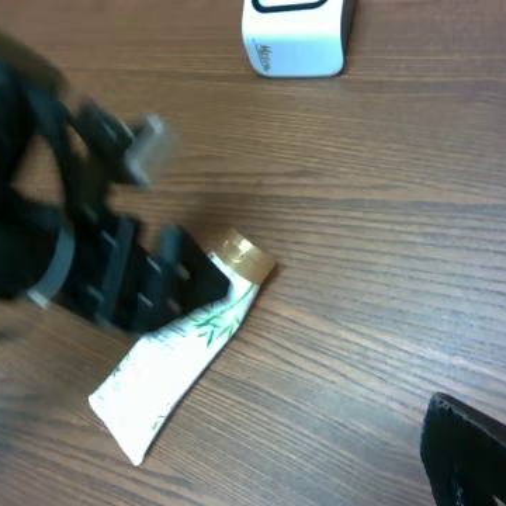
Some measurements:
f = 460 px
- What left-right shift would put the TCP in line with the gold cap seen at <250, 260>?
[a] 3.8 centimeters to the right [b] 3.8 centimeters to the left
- a
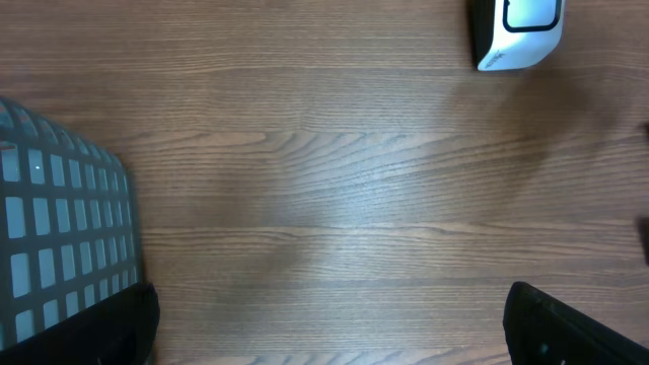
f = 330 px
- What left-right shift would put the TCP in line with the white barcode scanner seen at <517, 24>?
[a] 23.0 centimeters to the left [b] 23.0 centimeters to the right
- b
